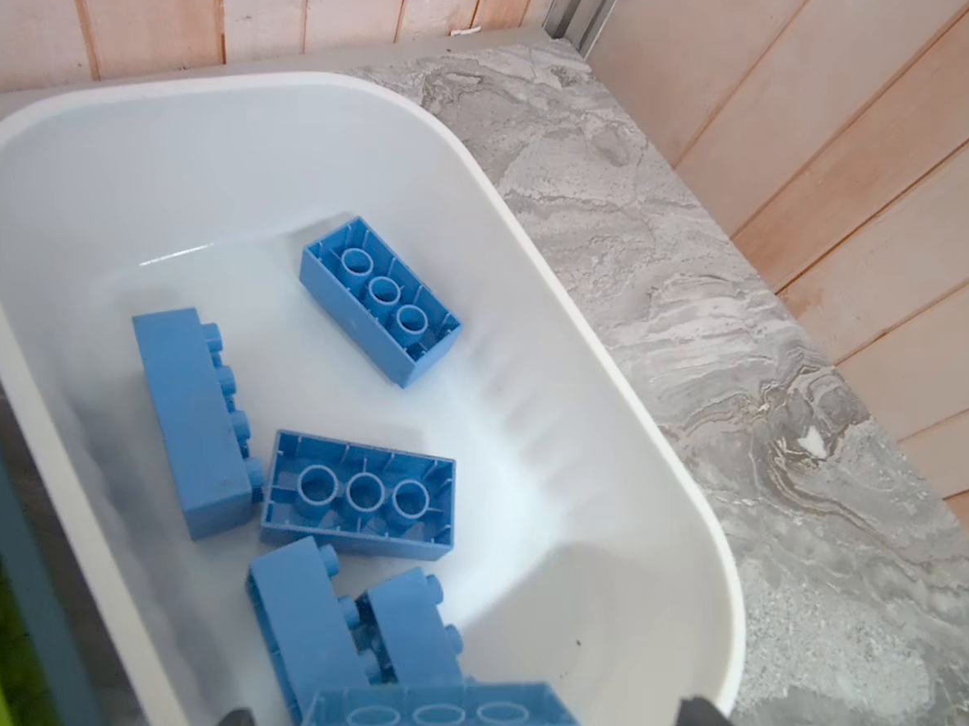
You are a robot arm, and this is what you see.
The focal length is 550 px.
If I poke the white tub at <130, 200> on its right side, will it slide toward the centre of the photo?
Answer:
no
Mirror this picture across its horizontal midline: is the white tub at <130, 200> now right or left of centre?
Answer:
left
